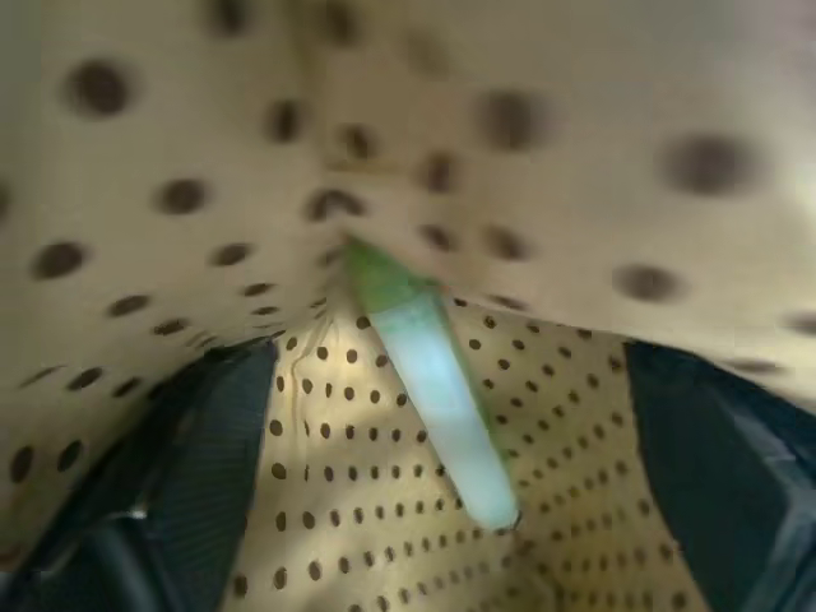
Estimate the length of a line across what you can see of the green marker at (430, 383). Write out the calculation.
Actual size ≈ 1.6 cm
Edges: (408, 395), (463, 366)
Apparent size = √((463 - 408)² + (395 - 366)²) = 62 px
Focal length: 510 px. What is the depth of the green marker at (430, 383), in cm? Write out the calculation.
Distance = focal length × actual size / apparent size = 510 × 1.6 / 62 = 13.2 cm
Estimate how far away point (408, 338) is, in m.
0.119
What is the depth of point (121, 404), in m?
0.071
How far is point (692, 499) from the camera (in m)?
0.077
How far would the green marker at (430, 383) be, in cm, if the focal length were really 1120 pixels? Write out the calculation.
Distance = focal length × actual size / apparent size = 1120 × 1.6 / 62 = 28.9 cm
